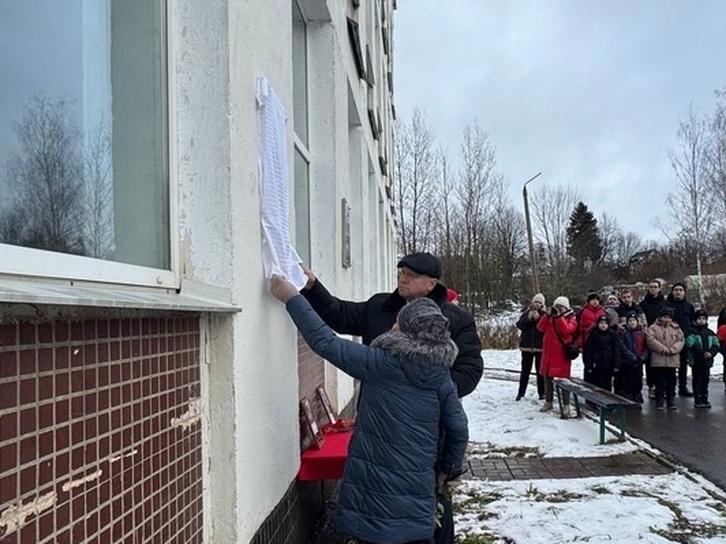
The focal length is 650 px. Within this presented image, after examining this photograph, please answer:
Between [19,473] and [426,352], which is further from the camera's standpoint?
[426,352]

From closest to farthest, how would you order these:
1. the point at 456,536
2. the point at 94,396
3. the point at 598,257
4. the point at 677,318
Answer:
the point at 94,396, the point at 456,536, the point at 677,318, the point at 598,257

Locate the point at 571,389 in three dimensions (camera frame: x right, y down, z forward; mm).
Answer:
(2693, 1516, 8105)

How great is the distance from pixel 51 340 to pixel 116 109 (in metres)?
0.98

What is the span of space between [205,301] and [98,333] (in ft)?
1.93

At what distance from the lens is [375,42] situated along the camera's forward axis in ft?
36.2

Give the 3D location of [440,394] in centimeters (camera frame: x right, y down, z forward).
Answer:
(37, 58, 302)

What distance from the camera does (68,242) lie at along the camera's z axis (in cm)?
182

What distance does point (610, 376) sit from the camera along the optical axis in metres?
9.59

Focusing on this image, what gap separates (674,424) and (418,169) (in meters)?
23.6

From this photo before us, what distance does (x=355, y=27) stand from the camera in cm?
694

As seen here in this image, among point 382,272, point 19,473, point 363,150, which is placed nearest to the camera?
point 19,473

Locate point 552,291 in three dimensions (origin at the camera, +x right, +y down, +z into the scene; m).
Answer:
(10.09, 1.02, 33.76)

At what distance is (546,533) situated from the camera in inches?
172

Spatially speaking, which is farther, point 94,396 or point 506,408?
point 506,408

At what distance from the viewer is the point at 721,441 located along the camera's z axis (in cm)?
742

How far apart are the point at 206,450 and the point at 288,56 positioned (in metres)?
2.34

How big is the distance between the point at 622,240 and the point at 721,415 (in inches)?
2367

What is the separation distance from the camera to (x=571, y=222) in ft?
157

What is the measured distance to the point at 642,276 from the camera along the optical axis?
176 feet

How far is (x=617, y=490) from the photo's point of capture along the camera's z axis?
534 centimetres

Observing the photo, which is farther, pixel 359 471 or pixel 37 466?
pixel 359 471

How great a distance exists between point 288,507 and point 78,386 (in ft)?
7.37
